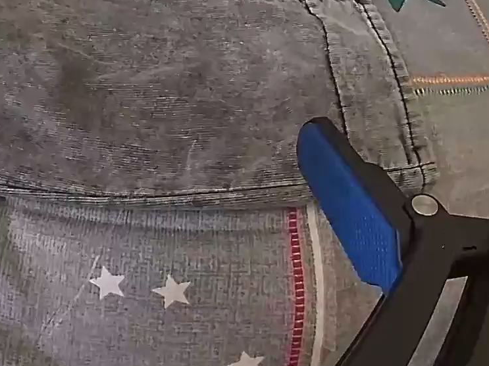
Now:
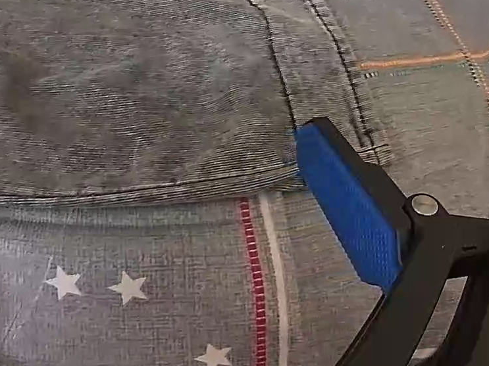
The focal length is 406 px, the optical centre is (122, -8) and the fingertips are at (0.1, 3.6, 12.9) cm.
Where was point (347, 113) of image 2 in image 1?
[396, 128]
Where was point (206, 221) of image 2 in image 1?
[254, 229]
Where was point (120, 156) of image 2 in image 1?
[173, 158]
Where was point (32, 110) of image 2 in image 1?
[88, 107]
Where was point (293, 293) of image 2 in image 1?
[332, 306]
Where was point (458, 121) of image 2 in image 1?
out of view
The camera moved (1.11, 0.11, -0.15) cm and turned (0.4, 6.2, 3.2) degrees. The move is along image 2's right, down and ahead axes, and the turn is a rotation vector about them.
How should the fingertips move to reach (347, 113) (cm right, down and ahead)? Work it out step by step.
Same point in image 1: (396, 128)
Lens distortion: too large to triangulate
Depth by eye: about 20.9 cm
Right of the camera: about 13.5 cm
Down from the camera: about 7.2 cm
From the fingertips = (right, down, depth) - fingertips = (13.5, 7.2, 20.9) - (0.1, 3.6, 12.9) = (13.4, 3.6, 8.0) cm
Between the fingers? no
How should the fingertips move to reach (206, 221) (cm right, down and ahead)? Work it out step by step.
Same point in image 1: (254, 229)
Lens distortion: too large to triangulate
Depth by eye: about 17.0 cm
Right of the camera: about 4.1 cm
Down from the camera: about 11.1 cm
From the fingertips = (right, down, depth) - fingertips = (4.1, 11.1, 17.0) - (0.1, 3.6, 12.9) = (4.0, 7.5, 4.1) cm
Between the fingers? no
